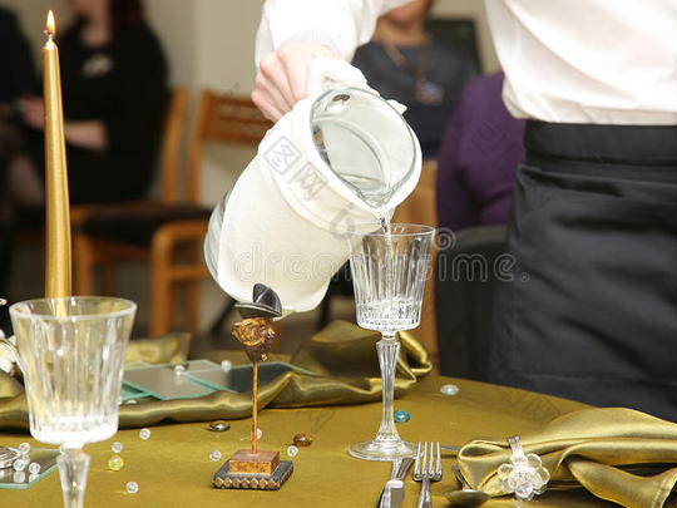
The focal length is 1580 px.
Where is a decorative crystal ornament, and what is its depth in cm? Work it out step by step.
Location: (523, 473)
Edge pixels: (510, 438), (532, 498)
Apparent size = sqrt((532 - 510)**2 + (498 - 438)**2) = 64 px
True size ~ 5.1 cm
Distance from the camera = focal length * true size / apparent size = 1580 * 5.1 / 64 = 125.9 cm
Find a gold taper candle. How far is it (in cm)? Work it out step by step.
Location: (55, 177)
Edge pixels: (50, 11), (60, 295)
Apparent size = sqrt((60 - 50)**2 + (295 - 11)**2) = 284 px
True size ~ 23.2 cm
Distance from the camera = focal length * true size / apparent size = 1580 * 23.2 / 284 = 129.1 cm
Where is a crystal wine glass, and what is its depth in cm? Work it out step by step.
Location: (389, 312)
Edge pixels: (381, 458), (394, 225)
Apparent size = sqrt((394 - 381)**2 + (458 - 225)**2) = 233 px
True size ~ 20.6 cm
Distance from the camera = focal length * true size / apparent size = 1580 * 20.6 / 233 = 139.7 cm
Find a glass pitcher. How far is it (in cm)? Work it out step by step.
Location: (312, 195)
Edge pixels: (225, 290), (395, 104)
Apparent size = sqrt((395 - 225)**2 + (290 - 104)**2) = 252 px
True size ~ 21.7 cm
Distance from the camera = focal length * true size / apparent size = 1580 * 21.7 / 252 = 136.1 cm
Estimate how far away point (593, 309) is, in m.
1.727
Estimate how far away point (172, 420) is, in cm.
147.4
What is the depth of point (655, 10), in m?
1.659
